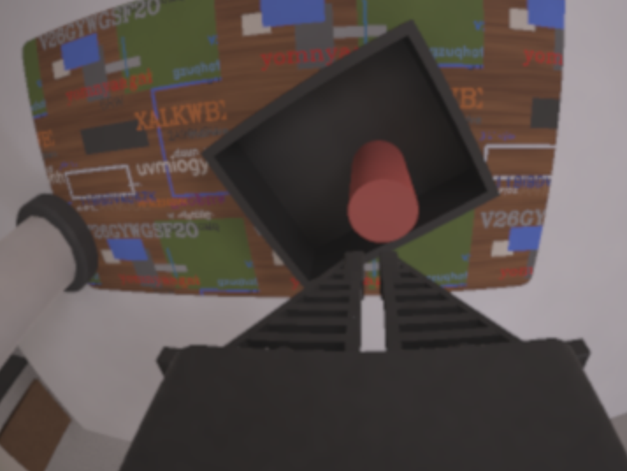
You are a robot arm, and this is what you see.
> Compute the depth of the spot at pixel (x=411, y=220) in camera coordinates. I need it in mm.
164
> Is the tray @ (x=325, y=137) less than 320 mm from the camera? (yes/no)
yes
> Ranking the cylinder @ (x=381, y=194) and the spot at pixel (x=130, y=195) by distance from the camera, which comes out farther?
spot at pixel (x=130, y=195)
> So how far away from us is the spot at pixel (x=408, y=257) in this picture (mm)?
250
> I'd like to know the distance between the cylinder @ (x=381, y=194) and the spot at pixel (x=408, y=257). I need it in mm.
103
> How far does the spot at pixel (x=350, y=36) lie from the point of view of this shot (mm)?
184
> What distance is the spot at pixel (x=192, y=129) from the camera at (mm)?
223
